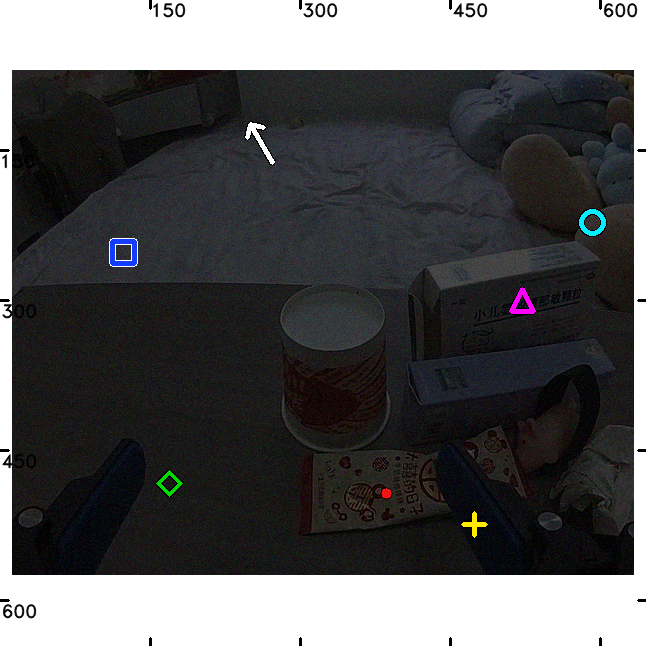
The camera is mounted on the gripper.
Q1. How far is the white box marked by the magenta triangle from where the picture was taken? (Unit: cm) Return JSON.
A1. {"estimate_cm": 20.0}

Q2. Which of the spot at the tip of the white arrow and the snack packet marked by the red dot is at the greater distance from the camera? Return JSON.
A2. {"estimate": "spot at the tip of the white arrow"}

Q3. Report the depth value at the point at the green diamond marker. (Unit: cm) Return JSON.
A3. {"estimate_cm": 19.5}

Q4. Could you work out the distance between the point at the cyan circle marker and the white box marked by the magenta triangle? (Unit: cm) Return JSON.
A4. {"estimate_cm": 40.7}

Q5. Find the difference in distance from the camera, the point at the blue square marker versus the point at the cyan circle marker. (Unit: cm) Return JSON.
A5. {"estimate_cm": 17.8}

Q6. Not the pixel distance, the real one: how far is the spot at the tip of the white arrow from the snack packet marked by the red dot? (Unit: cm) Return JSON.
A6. {"estimate_cm": 158.7}

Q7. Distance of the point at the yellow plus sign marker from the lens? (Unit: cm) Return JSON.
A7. {"estimate_cm": 8.1}

